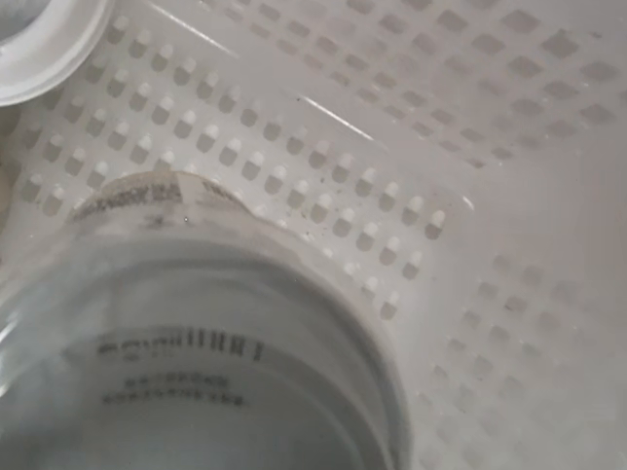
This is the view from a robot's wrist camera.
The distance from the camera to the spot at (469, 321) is 24.3 centimetres.
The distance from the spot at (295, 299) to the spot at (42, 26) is 10.3 centimetres.
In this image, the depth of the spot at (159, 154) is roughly 23.4 centimetres.
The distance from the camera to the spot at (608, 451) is 18.4 centimetres.
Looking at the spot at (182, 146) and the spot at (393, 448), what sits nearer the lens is the spot at (393, 448).
